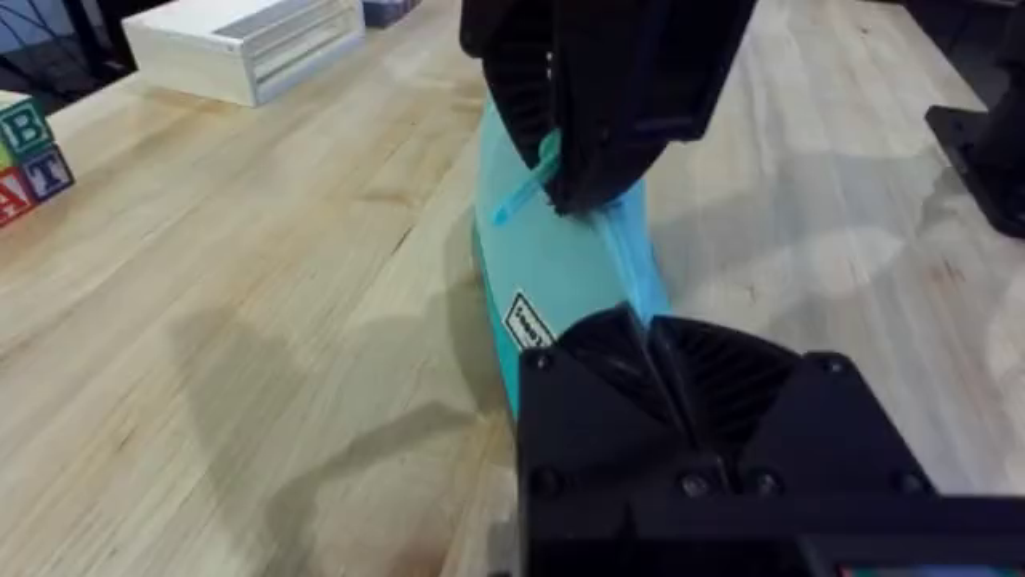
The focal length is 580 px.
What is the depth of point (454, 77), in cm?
63.6
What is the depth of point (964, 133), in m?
0.546
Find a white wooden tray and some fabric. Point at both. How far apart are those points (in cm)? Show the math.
White wooden tray: pixel (258, 37), depth ~ 50.3 cm
Fabric: pixel (631, 260), depth ~ 21.0 cm
Offset in the image plane ~ 33.4 cm
Depth offset = 50.3 - 21.0 = 29.3 cm
Distance = sqrt(offset in the image plane**2 + depth offset**2) = sqrt(33.4**2 + 29.3**2) = 44.4 cm
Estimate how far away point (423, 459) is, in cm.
25.0
